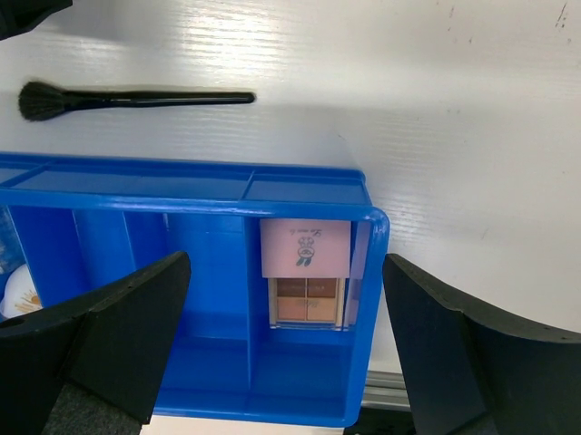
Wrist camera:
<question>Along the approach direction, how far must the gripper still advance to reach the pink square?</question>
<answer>around 8.5 cm</answer>
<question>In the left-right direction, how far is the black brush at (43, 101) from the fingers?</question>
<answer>18.6 cm to the left</answer>
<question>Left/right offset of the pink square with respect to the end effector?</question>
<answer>0.8 cm to the right</answer>
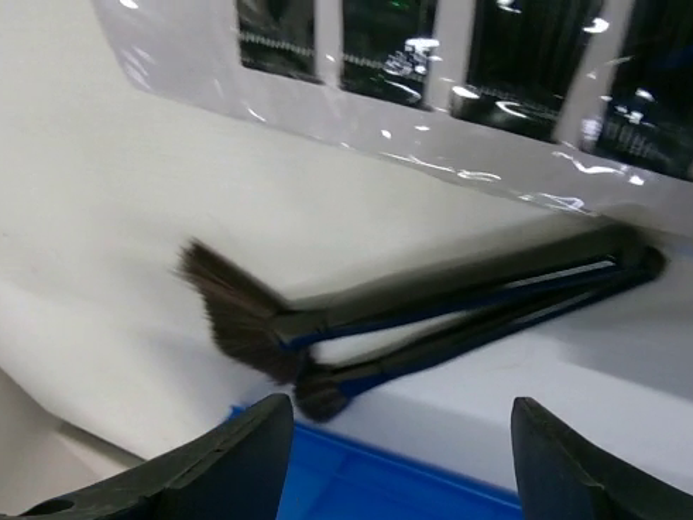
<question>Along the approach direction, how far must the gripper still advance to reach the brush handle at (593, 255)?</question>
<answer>around 1.1 cm</answer>
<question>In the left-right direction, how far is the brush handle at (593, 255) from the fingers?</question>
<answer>4.4 cm to the right</answer>
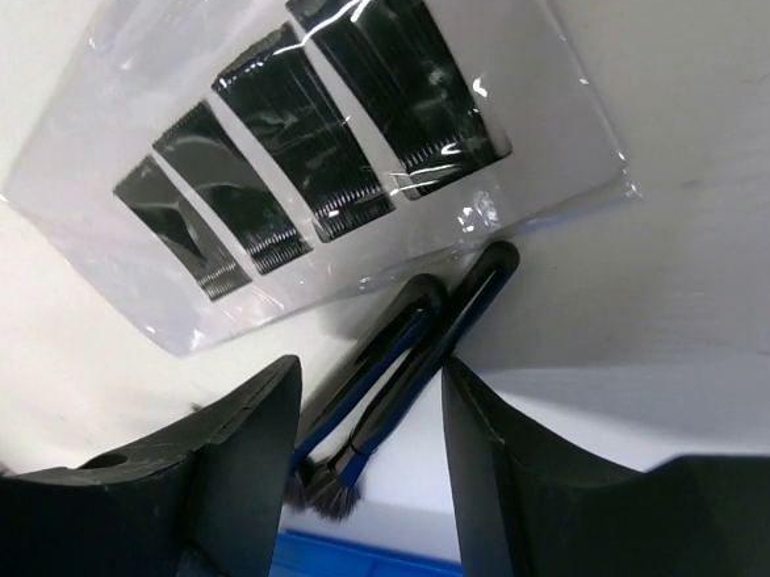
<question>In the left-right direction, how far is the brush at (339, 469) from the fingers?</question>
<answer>1.3 cm to the left</answer>
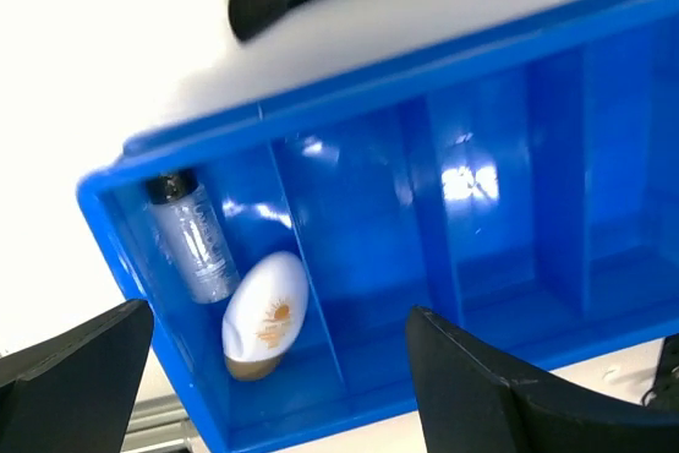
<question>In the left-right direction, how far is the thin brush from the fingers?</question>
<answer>1.5 cm to the left</answer>
